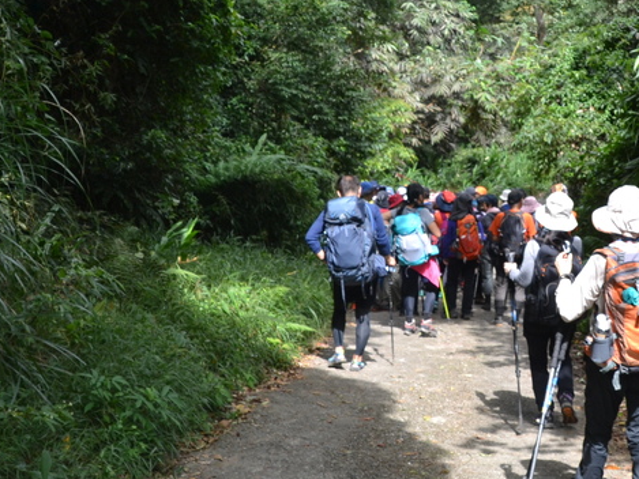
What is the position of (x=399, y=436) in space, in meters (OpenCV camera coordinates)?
(0.62, 1.50, 7.78)

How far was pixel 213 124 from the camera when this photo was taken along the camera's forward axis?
17.6 metres

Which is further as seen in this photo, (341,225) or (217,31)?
(217,31)

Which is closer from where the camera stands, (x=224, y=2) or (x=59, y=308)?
(x=59, y=308)

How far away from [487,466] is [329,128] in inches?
572

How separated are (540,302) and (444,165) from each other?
823 inches

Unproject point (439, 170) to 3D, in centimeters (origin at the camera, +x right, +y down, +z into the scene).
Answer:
(337, -193, 2800)

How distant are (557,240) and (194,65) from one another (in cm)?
713

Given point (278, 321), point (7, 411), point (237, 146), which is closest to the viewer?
point (7, 411)

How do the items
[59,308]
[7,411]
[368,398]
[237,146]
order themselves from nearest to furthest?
1. [7,411]
2. [59,308]
3. [368,398]
4. [237,146]

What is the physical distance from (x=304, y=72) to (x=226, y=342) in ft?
39.4

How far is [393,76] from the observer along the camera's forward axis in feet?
83.6

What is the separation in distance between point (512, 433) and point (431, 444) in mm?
726

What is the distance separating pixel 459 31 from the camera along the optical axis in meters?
27.9

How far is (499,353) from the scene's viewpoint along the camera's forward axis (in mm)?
11305

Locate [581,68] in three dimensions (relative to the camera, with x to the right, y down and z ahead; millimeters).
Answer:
(4570, -2983, 17134)

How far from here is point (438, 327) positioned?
43.6ft

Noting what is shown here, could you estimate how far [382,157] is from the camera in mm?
23160

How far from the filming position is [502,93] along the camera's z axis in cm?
2607

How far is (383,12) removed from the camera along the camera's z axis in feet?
80.1

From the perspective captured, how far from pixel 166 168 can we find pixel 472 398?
5863 mm

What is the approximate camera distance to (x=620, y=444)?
754 cm

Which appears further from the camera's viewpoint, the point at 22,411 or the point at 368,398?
the point at 368,398
